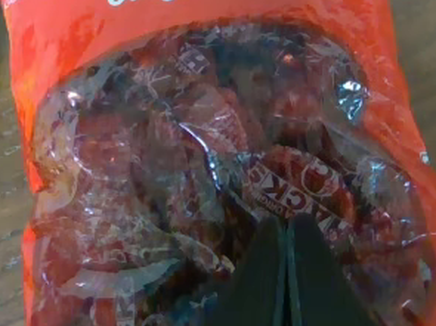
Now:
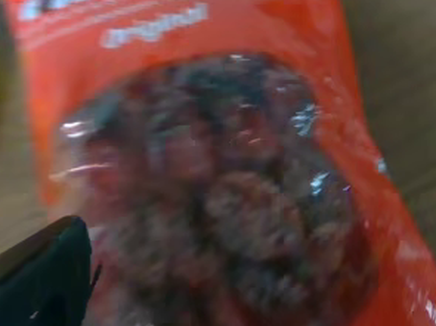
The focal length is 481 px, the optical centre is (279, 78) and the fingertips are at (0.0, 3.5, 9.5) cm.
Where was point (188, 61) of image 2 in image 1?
[212, 24]
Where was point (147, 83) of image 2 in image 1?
[160, 46]
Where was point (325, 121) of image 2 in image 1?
[375, 106]
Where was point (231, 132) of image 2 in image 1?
[267, 104]
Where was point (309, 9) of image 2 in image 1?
out of view
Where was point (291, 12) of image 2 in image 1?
out of view
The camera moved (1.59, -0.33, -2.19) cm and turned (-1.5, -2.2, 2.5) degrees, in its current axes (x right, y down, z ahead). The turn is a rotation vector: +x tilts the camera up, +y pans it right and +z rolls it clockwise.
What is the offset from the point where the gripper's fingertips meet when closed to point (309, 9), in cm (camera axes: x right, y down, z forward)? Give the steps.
In image 1: out of view, so can't triangulate
Depth ≈ 14.8 cm
Right of the camera = (x − centre x) × depth / focal length = (309 − 279) × 14.8 / 481 = 0.9 cm
Down from the camera = (y − centre y) × depth / focal length = (9 − 78) × 14.8 / 481 = -2.1 cm
From the fingertips = (right, down, depth) − fingertips = (0.9, -2.1, 14.8) − (0.0, 3.5, 9.5) = (0.9, -5.6, 5.3) cm
If I closed now, would that point be between the fingertips? no
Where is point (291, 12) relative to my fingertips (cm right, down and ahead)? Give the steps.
In image 1: out of view, so can't triangulate
Depth ≈ 14.6 cm
Right of the camera = (x − centre x) × depth / focal length = (291 − 279) × 14.6 / 481 = 0.4 cm
Down from the camera = (y − centre y) × depth / focal length = (12 − 78) × 14.6 / 481 = -2.0 cm
From the fingertips = (right, down, depth) − fingertips = (0.4, -2.0, 14.6) − (0.0, 3.5, 9.5) = (0.4, -5.5, 5.1) cm
If I closed now, would that point be between the fingertips? no
